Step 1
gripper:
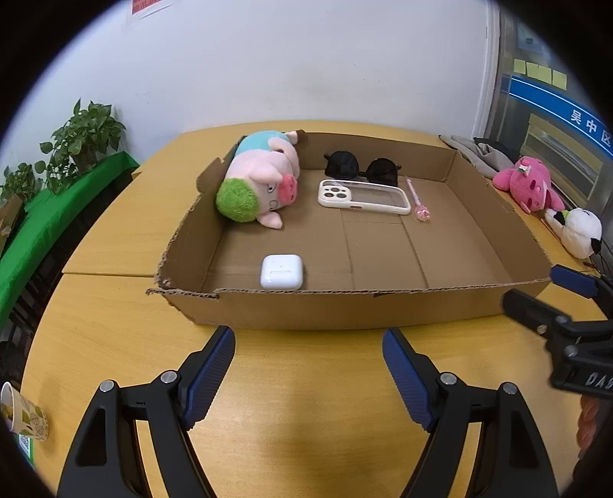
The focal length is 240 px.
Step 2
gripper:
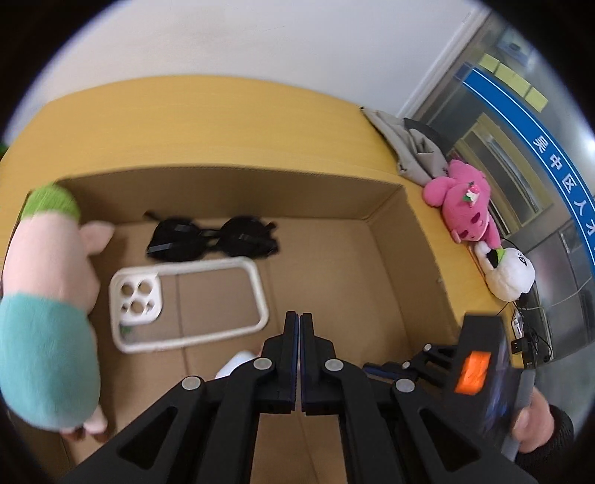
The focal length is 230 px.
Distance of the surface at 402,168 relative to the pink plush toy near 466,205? 18.2 centimeters
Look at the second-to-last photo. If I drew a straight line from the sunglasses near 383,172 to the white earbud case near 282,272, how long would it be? 28.6 centimeters
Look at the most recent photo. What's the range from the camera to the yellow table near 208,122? 33.8 centimeters
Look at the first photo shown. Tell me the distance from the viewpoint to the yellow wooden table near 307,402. 17.4 centimeters
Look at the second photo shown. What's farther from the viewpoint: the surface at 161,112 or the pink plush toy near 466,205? the pink plush toy near 466,205
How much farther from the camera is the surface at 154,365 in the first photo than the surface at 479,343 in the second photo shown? 9.6 centimeters
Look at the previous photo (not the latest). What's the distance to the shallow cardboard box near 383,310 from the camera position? 18.2 centimeters
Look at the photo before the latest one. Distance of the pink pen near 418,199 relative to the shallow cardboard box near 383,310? 26.5 centimeters
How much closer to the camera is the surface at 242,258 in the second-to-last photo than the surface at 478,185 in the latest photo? 15.9 centimeters
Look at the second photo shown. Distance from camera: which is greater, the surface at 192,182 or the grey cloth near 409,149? the grey cloth near 409,149
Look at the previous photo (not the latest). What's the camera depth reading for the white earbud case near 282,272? 23.1 centimeters
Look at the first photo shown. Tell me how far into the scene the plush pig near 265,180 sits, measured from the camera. 26.7 centimeters
